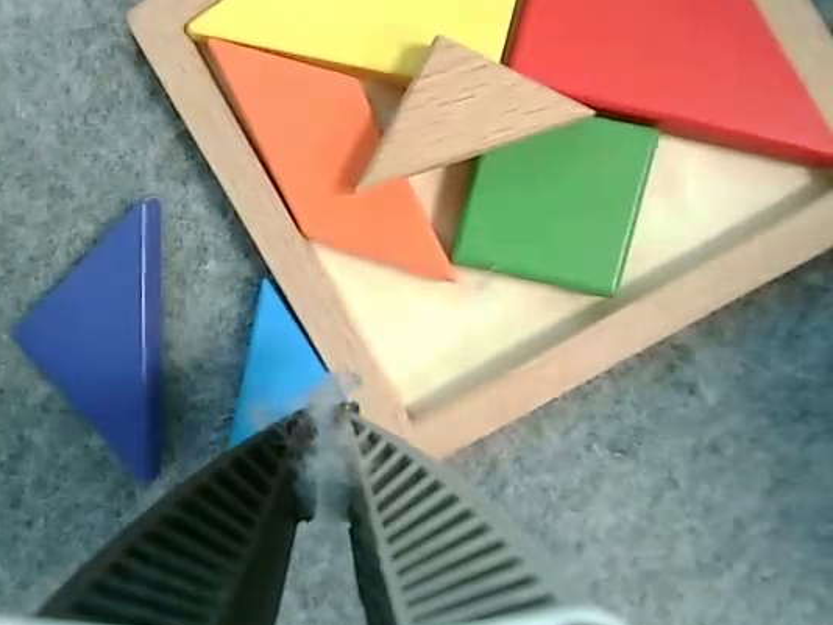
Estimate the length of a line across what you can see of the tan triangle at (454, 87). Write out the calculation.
Real size ≈ 2.4 cm
Endpoints: (437, 38), (478, 154)
Size in the image = √((478 − 437)² + (154 − 38)²) = 123 px
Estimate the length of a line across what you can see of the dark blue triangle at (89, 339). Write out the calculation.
Real size ≈ 3.4 cm
Endpoints: (16, 339), (159, 339)
Size in the image = 159 − 16 = 143 px
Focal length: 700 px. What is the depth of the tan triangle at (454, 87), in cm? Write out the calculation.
Distance = focal length × real size ÷ size in the image = 700 × 2.4 ÷ 123 = 13.7 cm
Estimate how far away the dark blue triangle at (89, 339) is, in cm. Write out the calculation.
Distance = focal length × real size ÷ size in the image = 700 × 3.4 ÷ 143 = 16.6 cm
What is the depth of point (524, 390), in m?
0.15
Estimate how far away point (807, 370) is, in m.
0.15
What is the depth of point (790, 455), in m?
0.15
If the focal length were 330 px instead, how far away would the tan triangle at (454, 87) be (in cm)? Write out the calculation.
Distance = focal length × real size ÷ size in the image = 330 × 2.4 ÷ 123 = 6.4 cm
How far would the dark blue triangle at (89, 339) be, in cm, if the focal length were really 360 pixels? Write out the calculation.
Distance = focal length × real size ÷ size in the image = 360 × 3.4 ÷ 143 = 8.6 cm
